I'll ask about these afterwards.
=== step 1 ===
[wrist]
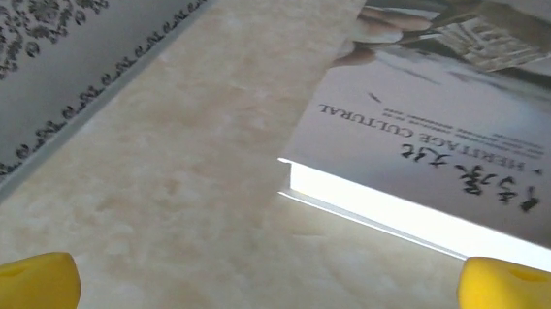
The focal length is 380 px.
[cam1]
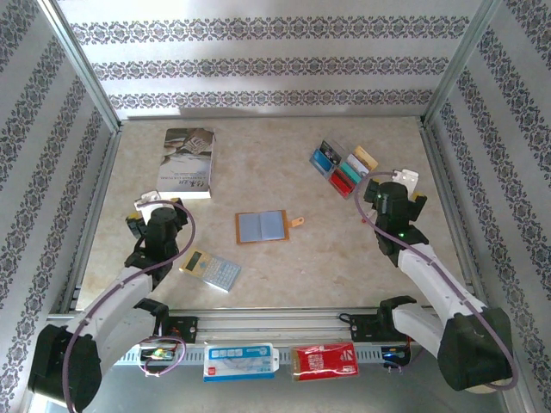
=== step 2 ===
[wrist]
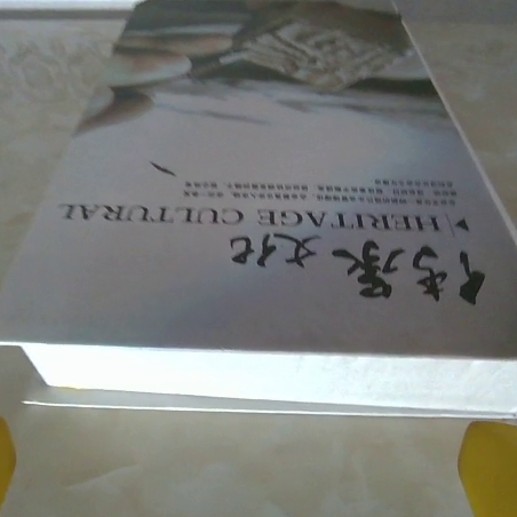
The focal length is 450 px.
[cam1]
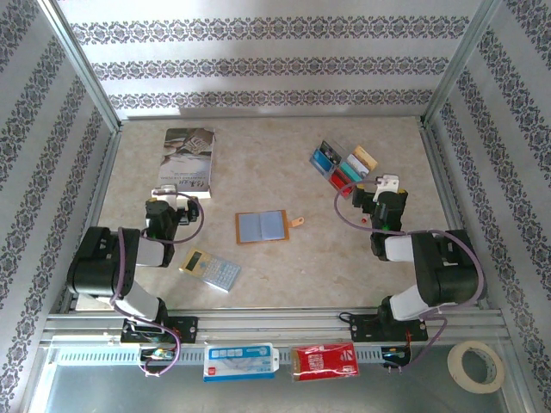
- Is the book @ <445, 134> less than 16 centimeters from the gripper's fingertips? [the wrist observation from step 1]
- no
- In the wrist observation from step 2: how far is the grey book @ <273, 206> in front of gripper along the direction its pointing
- about 9.0 centimeters
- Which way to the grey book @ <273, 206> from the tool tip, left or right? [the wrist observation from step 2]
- right
